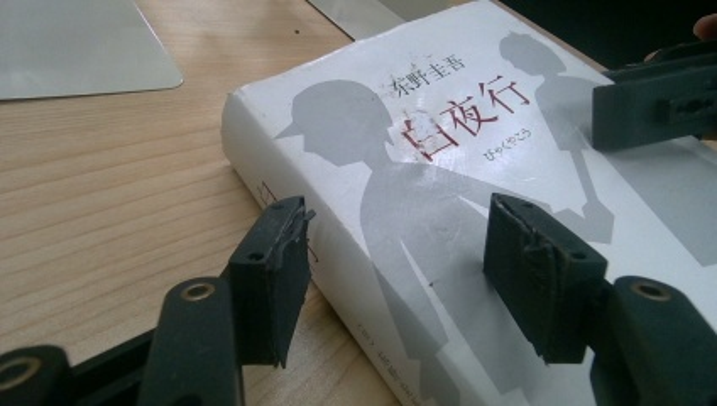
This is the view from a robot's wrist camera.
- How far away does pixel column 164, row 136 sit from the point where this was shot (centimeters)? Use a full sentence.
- Seen from the camera, pixel column 164, row 136 lies at a depth of 16.5 centimeters.
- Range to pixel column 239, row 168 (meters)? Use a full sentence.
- The estimated depth of pixel column 239, row 168 from the camera is 0.151 meters.
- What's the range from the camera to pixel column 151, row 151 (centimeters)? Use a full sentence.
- Pixel column 151, row 151 lies at roughly 15.6 centimeters from the camera.
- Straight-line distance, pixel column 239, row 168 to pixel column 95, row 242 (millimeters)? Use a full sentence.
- The distance of pixel column 239, row 168 from pixel column 95, row 242 is about 56 millimeters.
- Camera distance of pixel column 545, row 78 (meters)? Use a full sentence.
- The z-distance from the camera to pixel column 545, row 78 is 0.168 meters.
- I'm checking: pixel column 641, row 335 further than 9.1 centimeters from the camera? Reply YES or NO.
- NO
